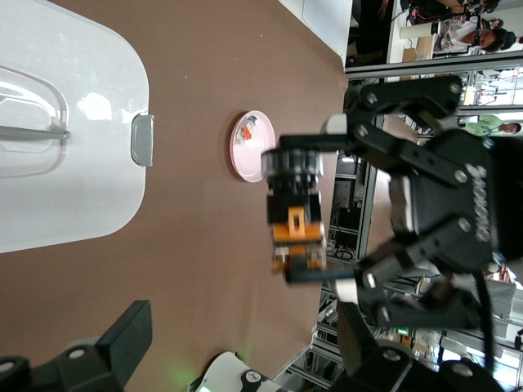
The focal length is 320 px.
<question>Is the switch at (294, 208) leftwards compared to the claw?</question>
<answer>No</answer>
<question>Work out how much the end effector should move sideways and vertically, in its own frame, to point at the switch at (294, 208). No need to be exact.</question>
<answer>Right: 3 centimeters / up: 5 centimeters</answer>
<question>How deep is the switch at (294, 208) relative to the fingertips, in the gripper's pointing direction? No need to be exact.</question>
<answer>About 3 centimeters</answer>
